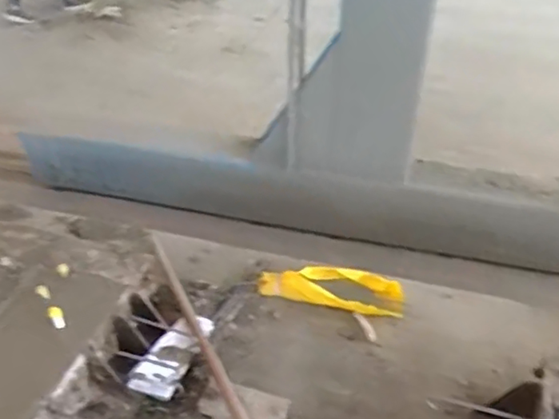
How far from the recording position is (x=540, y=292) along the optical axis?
243.6 centimetres

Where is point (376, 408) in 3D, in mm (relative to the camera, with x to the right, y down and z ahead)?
(257, 529, 1633)

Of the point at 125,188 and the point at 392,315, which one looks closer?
the point at 392,315

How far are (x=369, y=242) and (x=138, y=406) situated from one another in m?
1.303

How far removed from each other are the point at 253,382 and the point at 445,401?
52.3 centimetres

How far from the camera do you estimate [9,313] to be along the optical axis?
5.592ft

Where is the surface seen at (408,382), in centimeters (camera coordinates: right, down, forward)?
(35.6, 48.0, 170.5)

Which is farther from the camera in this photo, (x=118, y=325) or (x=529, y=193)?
(x=529, y=193)

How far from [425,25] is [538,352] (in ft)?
3.535

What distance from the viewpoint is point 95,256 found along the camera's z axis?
1813mm

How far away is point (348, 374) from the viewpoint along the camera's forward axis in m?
1.704

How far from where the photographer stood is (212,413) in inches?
61.72

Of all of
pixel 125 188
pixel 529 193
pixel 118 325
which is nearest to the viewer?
pixel 118 325

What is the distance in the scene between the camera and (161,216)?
2901 mm

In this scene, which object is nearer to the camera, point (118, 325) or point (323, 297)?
point (118, 325)

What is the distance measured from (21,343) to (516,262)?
1811mm

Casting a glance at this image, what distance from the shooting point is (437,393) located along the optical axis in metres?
1.671

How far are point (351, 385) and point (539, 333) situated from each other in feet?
1.822

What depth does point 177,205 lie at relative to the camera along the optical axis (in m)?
2.835

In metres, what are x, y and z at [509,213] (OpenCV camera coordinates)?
(0.875, 0.014, 2.368)

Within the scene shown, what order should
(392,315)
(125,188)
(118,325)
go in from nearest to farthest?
1. (118,325)
2. (392,315)
3. (125,188)

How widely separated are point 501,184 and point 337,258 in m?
0.729

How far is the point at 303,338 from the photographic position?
1795 millimetres
